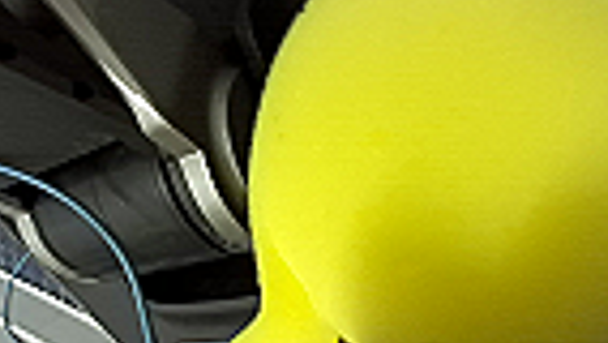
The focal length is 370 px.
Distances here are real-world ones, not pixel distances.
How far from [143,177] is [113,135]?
0.03m

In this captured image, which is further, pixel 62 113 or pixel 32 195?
pixel 32 195

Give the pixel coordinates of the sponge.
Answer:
(468, 169)

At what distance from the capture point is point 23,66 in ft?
0.49

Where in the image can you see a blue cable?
(100,229)

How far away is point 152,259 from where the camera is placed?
0.767 feet

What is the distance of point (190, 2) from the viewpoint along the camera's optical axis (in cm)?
29.4

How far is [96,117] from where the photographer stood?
16.8cm

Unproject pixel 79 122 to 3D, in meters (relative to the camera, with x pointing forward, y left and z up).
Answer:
(0.171, 0.101, 0.022)

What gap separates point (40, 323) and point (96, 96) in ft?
3.49

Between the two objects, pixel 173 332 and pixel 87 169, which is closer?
pixel 87 169

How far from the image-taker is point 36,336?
0.93m

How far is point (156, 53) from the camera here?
18.4 centimetres

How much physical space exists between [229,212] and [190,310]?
0.533ft

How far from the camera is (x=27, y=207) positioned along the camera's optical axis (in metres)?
0.24

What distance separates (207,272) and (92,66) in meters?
0.22

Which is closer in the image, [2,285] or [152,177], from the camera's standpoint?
[152,177]

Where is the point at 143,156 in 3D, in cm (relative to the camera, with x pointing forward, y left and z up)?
(20.7, 8.8, 0.8)

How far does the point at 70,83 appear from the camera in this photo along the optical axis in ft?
0.52
